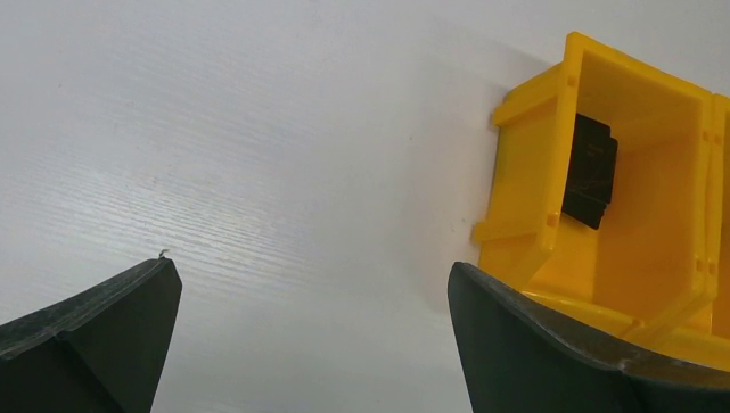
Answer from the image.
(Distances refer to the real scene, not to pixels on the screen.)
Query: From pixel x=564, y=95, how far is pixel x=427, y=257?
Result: 13.2 centimetres
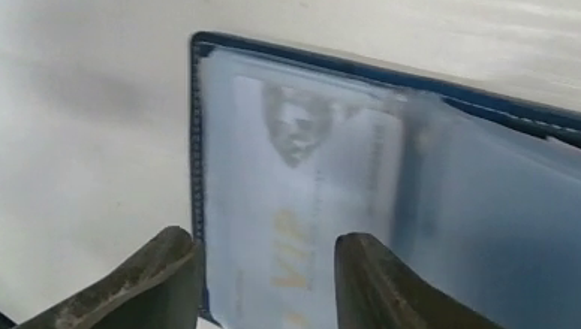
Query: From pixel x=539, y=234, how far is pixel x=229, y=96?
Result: 9.9 centimetres
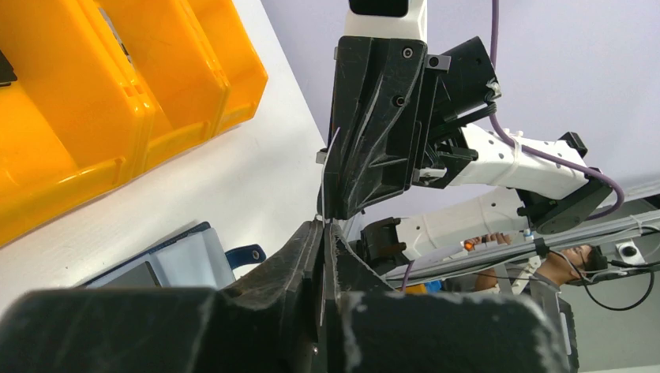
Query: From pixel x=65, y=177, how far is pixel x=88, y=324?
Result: 23.6 centimetres
